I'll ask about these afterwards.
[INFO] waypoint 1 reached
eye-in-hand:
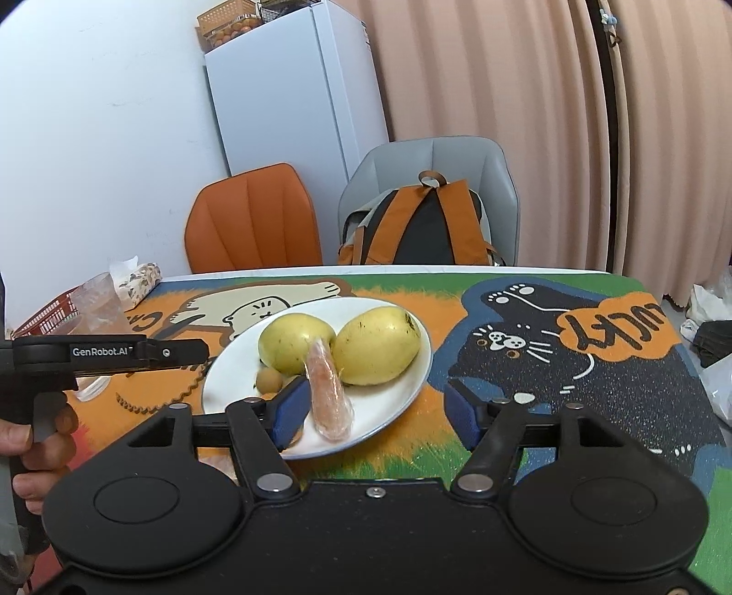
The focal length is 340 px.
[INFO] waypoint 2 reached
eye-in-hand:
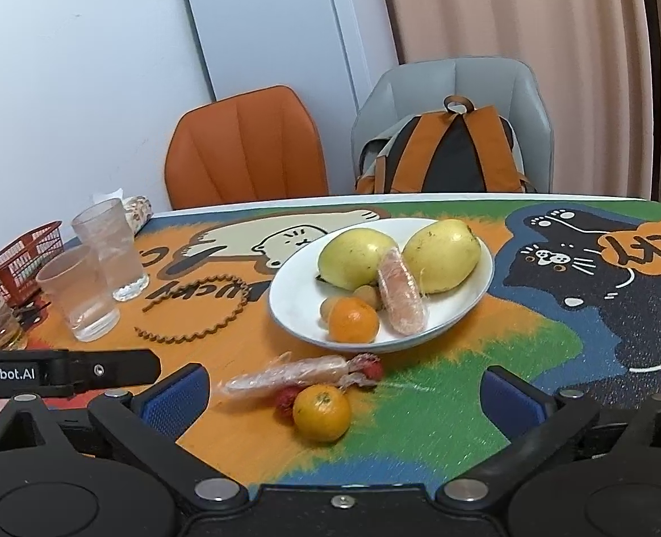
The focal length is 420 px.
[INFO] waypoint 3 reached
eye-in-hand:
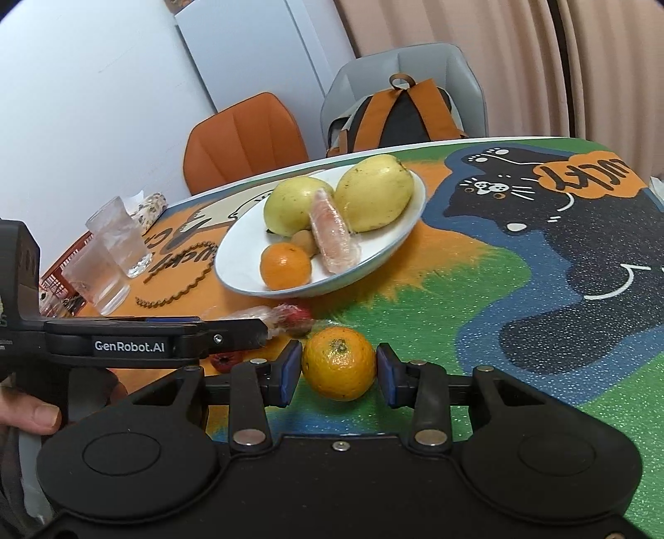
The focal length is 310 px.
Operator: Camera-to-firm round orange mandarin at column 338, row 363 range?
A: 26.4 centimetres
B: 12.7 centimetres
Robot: B
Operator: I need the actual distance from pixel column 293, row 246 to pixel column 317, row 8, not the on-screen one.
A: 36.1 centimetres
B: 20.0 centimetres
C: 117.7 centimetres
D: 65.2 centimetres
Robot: C
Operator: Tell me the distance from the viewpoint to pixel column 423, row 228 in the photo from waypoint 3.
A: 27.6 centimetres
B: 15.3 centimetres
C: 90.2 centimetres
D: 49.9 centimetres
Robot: A
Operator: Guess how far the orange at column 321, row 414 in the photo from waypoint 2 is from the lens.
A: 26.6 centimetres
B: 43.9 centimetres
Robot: A
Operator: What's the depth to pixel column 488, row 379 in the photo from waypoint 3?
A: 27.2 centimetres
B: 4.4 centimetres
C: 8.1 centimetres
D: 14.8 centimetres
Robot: C
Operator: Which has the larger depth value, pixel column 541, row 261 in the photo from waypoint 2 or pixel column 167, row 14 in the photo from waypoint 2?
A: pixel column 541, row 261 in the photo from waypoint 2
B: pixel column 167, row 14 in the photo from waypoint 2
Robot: B
